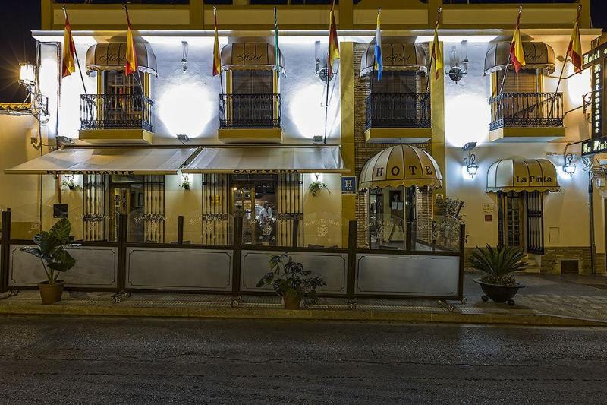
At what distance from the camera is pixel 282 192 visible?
1314 cm

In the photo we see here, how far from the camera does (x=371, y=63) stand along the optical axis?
40.5ft

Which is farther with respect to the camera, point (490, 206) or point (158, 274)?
point (490, 206)

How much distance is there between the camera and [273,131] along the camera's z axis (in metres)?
12.6

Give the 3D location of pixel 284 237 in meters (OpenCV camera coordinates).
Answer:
(-0.47, 0.85, 9.34)

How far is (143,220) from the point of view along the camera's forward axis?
9.04m

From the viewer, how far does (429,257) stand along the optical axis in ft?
26.7

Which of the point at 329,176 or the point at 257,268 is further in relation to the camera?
the point at 329,176

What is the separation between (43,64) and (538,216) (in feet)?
58.4

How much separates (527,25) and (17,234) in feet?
52.6

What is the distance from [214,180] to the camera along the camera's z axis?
13219 millimetres

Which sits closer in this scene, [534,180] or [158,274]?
[158,274]

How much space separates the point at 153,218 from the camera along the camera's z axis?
9164 millimetres

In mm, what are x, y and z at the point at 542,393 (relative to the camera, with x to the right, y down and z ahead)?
(2818, 2258, 4531)

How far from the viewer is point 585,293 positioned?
9.84m

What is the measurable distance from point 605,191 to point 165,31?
51.1 feet

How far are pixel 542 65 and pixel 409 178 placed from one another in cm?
592

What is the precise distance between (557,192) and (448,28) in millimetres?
6672

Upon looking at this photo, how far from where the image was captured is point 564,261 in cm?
1286

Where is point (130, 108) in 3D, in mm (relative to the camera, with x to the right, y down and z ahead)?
(-5839, -3182, 12977)

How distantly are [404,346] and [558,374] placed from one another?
6.68 feet
